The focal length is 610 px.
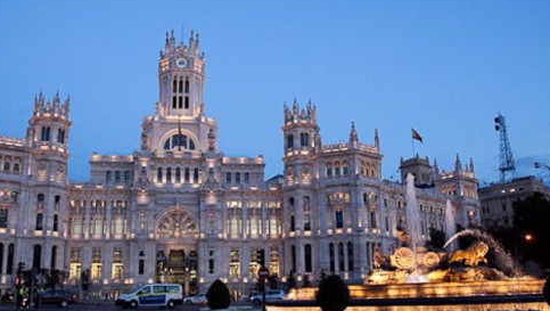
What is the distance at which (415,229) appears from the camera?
53814 mm

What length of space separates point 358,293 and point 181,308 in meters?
22.6

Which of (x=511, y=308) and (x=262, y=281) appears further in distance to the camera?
(x=262, y=281)

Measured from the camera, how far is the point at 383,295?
131 ft

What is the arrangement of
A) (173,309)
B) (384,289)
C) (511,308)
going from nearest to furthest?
(511,308) → (384,289) → (173,309)

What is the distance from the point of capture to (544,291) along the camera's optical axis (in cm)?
2967

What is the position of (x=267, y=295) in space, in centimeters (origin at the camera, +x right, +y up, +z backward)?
(-82, -1446, -6220)

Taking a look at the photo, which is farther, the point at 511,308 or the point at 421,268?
the point at 421,268

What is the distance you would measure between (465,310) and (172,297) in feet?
103

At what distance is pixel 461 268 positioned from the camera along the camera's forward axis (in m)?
41.1

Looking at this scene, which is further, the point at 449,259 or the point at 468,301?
the point at 449,259

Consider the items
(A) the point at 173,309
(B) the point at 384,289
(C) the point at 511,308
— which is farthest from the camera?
(A) the point at 173,309

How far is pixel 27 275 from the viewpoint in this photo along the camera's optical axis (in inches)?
2174

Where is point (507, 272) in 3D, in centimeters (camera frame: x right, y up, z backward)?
(1831, -925, -4765)

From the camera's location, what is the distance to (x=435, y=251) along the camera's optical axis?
150 feet

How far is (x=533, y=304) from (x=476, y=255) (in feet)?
31.6

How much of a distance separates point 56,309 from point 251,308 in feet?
69.0

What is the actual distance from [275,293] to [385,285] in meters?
25.7

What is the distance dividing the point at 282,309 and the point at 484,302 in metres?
13.9

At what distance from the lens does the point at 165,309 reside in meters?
55.2

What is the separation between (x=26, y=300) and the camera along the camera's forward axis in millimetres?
58069

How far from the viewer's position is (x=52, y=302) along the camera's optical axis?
63270 millimetres

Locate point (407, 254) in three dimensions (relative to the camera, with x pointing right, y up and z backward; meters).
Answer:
(9.73, -7.31, -44.51)
